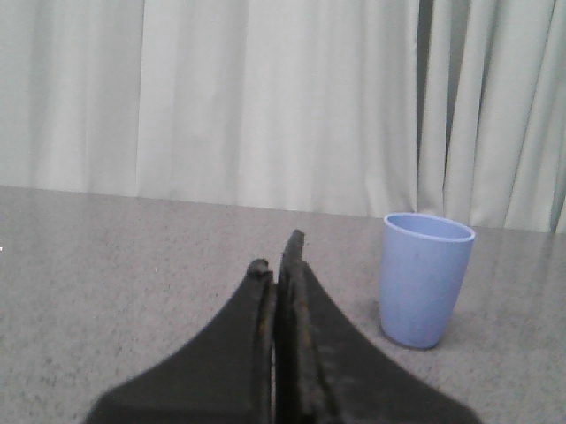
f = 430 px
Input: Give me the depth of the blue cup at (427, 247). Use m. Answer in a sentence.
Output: The blue cup at (427, 247) appears at a camera distance of 0.359 meters.
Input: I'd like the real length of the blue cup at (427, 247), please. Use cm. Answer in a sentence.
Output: End to end, the blue cup at (427, 247) spans about 12.4 centimeters.
